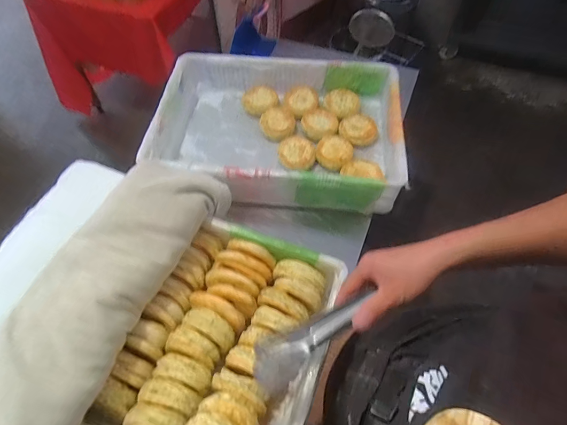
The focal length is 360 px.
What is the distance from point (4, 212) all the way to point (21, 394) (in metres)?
1.910

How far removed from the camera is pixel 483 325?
39.4cm

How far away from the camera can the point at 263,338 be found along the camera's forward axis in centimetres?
61.4

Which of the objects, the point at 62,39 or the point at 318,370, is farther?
the point at 62,39

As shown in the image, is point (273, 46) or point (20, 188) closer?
point (273, 46)

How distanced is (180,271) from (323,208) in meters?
0.364

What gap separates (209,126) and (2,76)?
197.4cm

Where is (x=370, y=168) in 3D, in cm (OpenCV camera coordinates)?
(21.4, -10.8, 88.2)

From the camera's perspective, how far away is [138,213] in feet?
2.009

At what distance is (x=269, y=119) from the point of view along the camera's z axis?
0.983 meters

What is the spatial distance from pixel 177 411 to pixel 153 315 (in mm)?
164

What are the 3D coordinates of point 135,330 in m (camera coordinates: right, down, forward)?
(-0.256, 0.205, 0.617)

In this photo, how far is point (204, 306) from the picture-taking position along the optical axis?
2.131 ft

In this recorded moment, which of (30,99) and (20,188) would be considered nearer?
(20,188)

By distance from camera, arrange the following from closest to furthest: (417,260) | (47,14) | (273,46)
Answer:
(417,260) → (273,46) → (47,14)

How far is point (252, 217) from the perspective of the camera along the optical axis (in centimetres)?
86.8

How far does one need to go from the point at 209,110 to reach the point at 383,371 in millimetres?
845

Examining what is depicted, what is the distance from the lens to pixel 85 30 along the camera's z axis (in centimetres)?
165.3

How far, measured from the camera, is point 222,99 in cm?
105.2

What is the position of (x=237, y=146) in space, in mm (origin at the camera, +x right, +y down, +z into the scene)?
(-127, -184, 984)

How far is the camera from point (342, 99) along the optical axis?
1.024m

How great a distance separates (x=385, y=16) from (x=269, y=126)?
1673mm

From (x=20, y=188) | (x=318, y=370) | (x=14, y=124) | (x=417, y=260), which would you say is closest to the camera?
(x=417, y=260)
